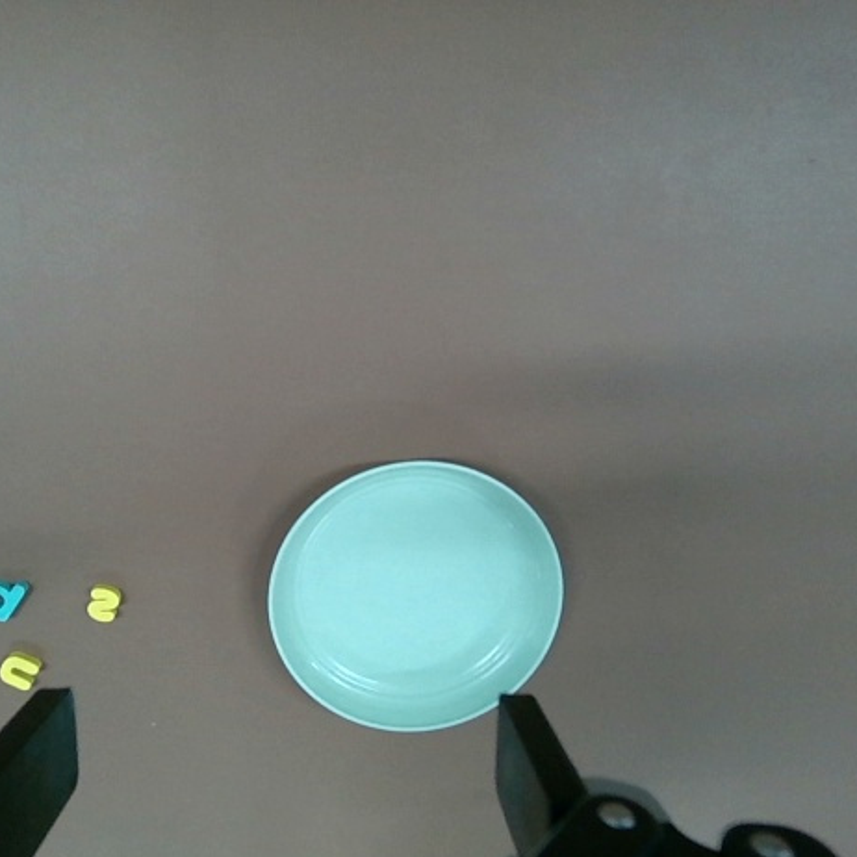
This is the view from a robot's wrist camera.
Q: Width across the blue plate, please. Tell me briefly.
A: The real width of the blue plate is roughly 19.6 centimeters.
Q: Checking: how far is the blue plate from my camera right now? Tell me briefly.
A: The camera is separated from the blue plate by 49.9 centimeters.
